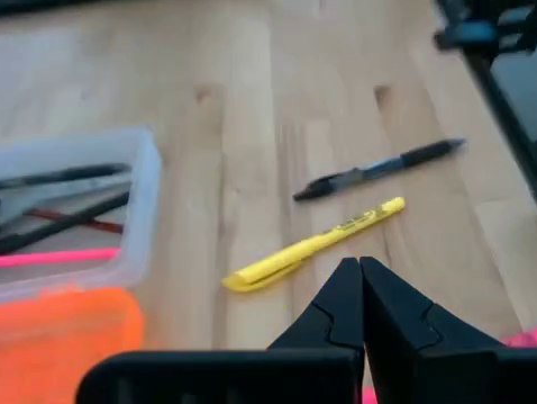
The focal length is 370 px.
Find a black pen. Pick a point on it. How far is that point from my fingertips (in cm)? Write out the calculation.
Where the fingertips would meet: pixel (355, 269), depth ≈ 11.0 cm
Black pen: pixel (330, 183), depth ≈ 28.4 cm
Forward = object depth − fingertip depth = 28.4 − 11.0 = 17.4 cm
Right of the fingertips ≈ -0.3 cm
Down from the fingertips ≈ -3.6 cm
Distance = √(forward² + right² + down²) = √(17.4² + (-0.3)² + (-3.6)²) = 17.8 cm
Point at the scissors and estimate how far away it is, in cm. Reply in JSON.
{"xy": [16, 195], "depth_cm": 29.4}
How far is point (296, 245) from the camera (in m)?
0.26
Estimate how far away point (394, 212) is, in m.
0.27
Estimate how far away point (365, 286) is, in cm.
8.6
